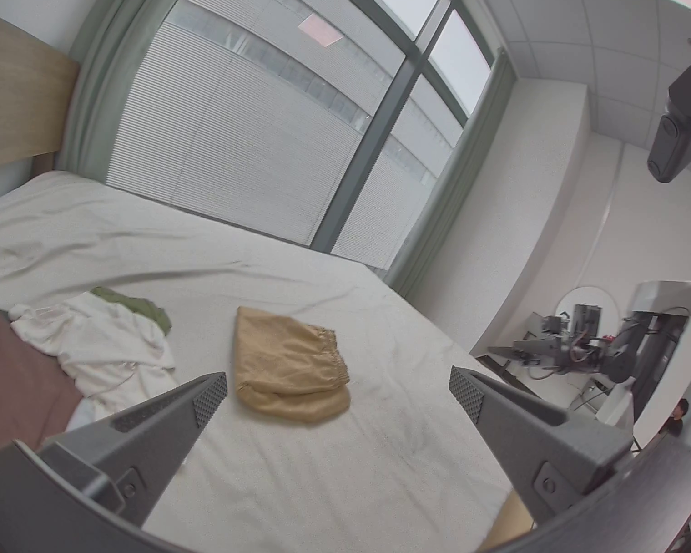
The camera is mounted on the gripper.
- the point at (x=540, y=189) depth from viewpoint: 1.62 metres
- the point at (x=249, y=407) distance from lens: 0.36 metres
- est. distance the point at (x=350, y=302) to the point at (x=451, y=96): 2.03 metres
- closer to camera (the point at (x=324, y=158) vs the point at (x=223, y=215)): The point at (x=223, y=215)
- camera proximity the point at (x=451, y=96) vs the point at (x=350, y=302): The point at (x=350, y=302)
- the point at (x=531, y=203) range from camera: 1.67 metres
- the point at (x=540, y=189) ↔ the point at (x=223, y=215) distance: 2.46 metres
